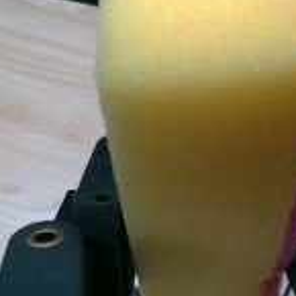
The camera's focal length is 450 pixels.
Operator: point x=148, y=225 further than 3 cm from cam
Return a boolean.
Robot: true
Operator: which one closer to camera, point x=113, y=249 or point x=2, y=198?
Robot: point x=113, y=249
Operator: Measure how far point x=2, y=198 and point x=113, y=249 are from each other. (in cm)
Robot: 24.1 cm
